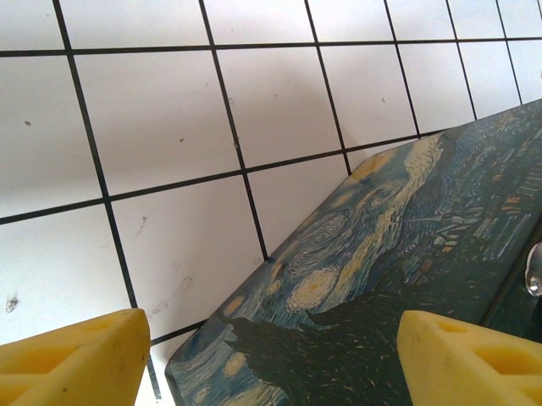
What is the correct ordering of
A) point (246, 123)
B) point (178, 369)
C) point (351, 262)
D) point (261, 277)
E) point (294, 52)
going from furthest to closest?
point (294, 52), point (246, 123), point (261, 277), point (178, 369), point (351, 262)

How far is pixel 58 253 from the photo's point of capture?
0.676ft

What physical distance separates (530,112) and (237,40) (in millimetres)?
207

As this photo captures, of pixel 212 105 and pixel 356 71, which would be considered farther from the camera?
pixel 356 71

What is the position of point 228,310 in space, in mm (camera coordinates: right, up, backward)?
(-28, -71, -225)

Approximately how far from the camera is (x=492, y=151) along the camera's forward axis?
0.163 metres

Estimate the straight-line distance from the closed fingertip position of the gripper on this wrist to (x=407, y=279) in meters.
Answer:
0.065

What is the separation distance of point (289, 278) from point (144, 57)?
18.4 cm

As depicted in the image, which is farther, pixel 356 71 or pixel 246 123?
pixel 356 71

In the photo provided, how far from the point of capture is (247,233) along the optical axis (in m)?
0.259

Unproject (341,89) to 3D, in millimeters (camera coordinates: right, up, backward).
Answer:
(67, 107, -310)

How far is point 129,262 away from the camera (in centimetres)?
22.2

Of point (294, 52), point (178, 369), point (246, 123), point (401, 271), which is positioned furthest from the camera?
point (294, 52)

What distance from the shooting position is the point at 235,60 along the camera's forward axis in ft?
0.877

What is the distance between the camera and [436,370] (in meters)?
0.074

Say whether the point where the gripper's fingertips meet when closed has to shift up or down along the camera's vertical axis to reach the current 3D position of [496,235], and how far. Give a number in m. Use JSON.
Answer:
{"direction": "up", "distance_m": 0.023}

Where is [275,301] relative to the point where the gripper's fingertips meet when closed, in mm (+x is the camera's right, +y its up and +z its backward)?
(2, -19, -92)

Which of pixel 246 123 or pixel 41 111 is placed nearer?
pixel 41 111

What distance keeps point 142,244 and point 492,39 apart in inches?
18.74

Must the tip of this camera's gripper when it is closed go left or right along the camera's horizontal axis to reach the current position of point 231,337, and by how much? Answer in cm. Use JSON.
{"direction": "left", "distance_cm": 2.3}

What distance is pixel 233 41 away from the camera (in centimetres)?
26.9

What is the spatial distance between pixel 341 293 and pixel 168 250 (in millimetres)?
132

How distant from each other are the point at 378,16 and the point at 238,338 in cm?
33.3

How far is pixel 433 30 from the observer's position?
0.372 m

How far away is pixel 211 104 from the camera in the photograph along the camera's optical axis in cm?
25.6

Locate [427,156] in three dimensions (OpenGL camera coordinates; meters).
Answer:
(0.098, 0.031, -0.208)

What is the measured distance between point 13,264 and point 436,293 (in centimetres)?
22.5
